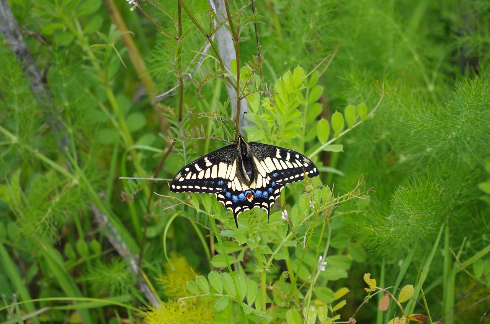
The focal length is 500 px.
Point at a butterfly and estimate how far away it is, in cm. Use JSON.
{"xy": [243, 174], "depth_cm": 25.5}
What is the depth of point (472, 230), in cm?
28.4
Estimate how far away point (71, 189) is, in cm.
31.6
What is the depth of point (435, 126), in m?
0.27
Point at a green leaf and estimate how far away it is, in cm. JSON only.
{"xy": [334, 273], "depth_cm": 26.1}
